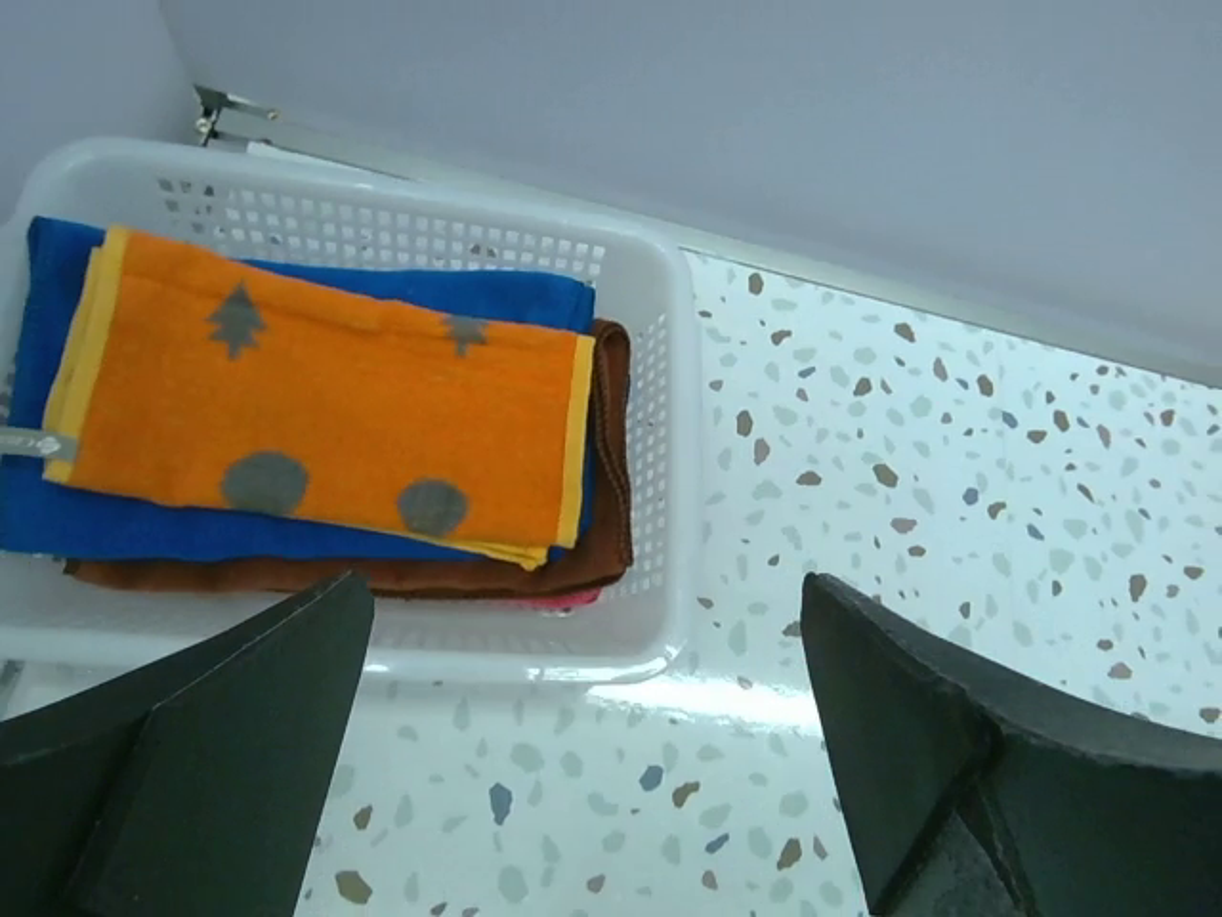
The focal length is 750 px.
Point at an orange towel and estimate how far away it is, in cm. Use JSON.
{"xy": [222, 383], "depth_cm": 37.5}
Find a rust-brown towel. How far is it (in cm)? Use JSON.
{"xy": [600, 558], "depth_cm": 39.8}
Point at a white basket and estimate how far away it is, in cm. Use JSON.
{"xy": [235, 205], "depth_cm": 41.1}
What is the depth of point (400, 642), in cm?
34.6
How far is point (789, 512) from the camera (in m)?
0.518
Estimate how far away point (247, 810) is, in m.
0.099
